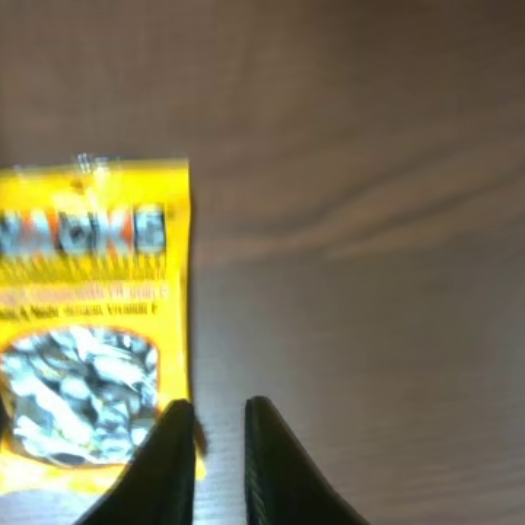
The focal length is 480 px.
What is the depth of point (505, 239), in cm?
24.1
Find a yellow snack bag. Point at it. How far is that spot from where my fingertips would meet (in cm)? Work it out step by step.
Where the fingertips would meet: at (212, 433), depth ~ 9.5 cm
Yellow snack bag: at (73, 231), depth ~ 23.0 cm
Forward = object depth - fingertip depth = 23.0 - 9.5 = 13.5 cm
Right of the fingertips ~ -6.8 cm
Down from the fingertips ~ -4.9 cm
Total distance = sqrt(forward**2 + right**2 + down**2) = sqrt(13.5**2 + (-6.8)**2 + (-4.9)**2) = 15.9 cm
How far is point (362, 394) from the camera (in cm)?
25.8
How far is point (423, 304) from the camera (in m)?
0.248
